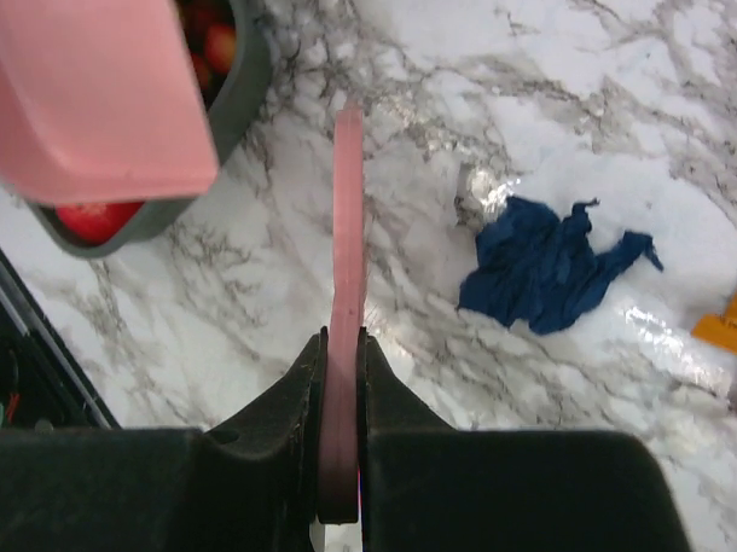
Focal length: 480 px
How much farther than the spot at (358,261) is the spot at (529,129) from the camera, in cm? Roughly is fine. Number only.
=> 15
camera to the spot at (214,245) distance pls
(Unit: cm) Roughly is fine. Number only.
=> 41
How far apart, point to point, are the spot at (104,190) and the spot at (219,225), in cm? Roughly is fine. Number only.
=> 17
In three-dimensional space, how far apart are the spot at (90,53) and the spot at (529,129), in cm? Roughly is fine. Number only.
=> 25
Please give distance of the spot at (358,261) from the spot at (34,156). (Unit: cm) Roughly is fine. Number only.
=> 20
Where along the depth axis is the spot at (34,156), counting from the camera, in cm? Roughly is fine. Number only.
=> 25
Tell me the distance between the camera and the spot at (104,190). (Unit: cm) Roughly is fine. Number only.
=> 24
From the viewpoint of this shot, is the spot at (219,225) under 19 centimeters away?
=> No
